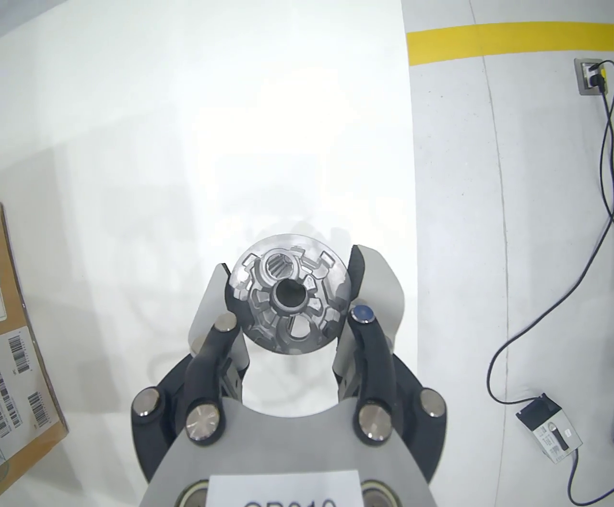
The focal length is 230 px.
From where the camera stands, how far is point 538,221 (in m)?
0.683

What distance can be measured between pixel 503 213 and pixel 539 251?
170 mm

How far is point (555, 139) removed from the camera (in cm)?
66.2

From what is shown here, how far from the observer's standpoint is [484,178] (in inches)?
27.03

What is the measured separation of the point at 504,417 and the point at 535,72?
112.1 cm

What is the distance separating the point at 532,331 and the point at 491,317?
15.1 cm

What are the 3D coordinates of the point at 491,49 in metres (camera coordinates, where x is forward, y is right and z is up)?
(0.658, 0.582, 0.624)

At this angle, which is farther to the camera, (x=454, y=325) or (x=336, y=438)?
(x=454, y=325)

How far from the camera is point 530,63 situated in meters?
0.650

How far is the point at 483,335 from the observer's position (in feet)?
2.348

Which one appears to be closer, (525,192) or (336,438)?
(336,438)

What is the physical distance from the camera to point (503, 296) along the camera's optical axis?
0.706 meters

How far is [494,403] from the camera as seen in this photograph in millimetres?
727

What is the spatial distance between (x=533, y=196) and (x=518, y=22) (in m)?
0.571

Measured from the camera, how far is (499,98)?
0.667 metres

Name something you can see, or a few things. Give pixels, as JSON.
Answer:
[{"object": "round grey metal hub", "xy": [289, 300]}]

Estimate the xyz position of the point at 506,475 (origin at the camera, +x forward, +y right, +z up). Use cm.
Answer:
(73.6, 71.7, -80.6)
